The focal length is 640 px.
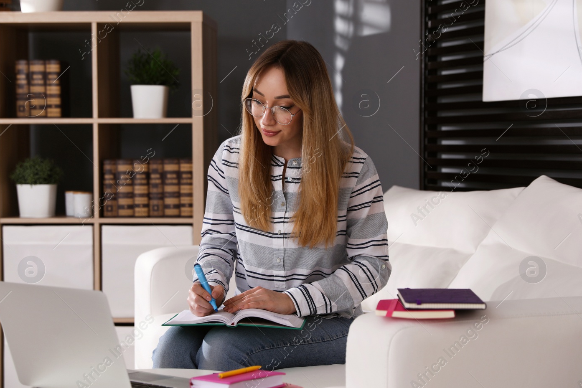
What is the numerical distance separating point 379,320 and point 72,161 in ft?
7.80

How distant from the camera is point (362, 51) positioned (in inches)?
117

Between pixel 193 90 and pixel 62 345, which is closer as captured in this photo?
pixel 62 345

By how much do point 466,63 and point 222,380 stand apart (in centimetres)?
172

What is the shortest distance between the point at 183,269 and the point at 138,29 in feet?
4.58

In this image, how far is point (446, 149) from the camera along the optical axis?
250cm

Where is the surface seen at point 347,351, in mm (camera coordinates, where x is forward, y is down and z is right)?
(1178, 287, 103)

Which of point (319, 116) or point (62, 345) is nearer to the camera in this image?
point (62, 345)

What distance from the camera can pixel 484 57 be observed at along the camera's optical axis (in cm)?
228

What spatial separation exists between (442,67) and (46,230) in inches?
69.4

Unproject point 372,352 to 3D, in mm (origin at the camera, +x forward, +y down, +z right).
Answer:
(1120, 275, 140)

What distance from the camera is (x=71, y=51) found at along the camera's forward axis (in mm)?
3115

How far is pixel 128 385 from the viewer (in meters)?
1.02

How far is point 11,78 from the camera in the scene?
9.31ft

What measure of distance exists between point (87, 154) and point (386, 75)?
150cm

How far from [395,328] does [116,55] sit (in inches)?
95.1

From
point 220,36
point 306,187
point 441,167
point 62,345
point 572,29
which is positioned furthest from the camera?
point 220,36

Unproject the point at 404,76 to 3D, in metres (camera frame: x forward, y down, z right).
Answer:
(2.71, -0.49, 0.48)

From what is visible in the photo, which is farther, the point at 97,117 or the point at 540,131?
the point at 97,117

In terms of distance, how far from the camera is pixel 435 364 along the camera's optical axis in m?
1.13

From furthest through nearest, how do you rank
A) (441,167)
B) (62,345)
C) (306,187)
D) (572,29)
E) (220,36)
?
(220,36) > (441,167) > (572,29) > (306,187) > (62,345)

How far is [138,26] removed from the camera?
9.36ft

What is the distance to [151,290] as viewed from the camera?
204cm
